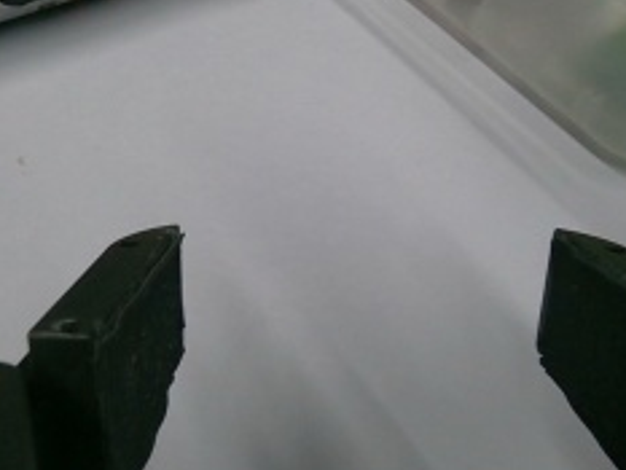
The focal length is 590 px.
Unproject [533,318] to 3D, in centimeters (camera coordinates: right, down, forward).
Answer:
(5.8, 2.2, 15.6)

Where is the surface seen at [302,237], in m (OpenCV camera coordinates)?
(-0.003, 0.001, 0.165)

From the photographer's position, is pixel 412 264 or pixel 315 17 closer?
pixel 412 264

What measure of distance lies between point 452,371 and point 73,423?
10.1 centimetres

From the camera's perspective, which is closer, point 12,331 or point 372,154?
point 12,331

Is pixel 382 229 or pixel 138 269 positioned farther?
pixel 382 229

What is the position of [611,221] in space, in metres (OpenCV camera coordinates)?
(0.091, -0.004, 0.178)

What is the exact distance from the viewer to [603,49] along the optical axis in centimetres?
17.2

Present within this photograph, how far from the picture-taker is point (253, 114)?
0.193m

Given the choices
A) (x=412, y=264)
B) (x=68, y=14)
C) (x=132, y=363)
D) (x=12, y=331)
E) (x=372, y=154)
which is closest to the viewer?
(x=132, y=363)

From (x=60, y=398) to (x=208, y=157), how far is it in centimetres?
12.2

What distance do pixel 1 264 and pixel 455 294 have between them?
0.121m

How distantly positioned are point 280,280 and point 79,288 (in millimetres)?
84

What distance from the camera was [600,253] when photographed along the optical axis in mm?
89

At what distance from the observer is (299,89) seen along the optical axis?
202 millimetres

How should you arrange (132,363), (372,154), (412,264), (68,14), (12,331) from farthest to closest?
(68,14) → (372,154) → (412,264) → (12,331) → (132,363)

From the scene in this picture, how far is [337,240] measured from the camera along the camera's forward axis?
166 mm

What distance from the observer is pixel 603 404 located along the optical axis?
0.085 meters

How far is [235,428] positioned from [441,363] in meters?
0.053

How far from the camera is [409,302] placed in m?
0.156

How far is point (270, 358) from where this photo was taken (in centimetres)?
14.3

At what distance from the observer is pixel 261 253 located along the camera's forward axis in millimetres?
161

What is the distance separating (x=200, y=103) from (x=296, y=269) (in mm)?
72
